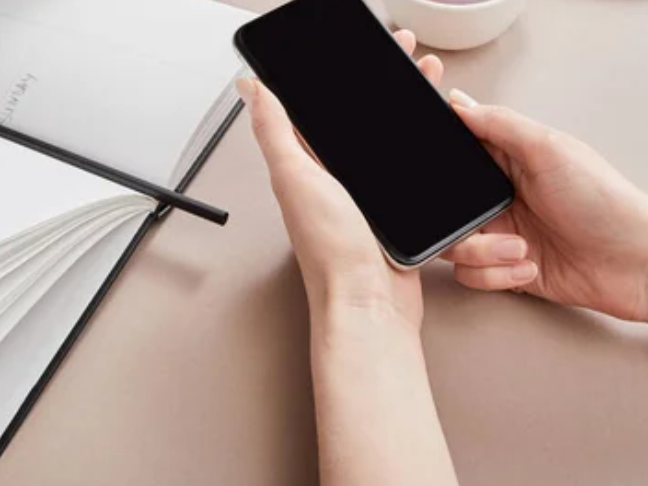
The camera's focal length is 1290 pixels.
Between the smartphone at <374, 122> and the black pencil at <96, 166>, the distance is 0.143 m.
The black pencil at <96, 166> sits 0.651 m from the camera.
The smartphone has a depth from the camera of 0.625 m.
The depth at the spot at pixel <87, 335> is 0.607 m.
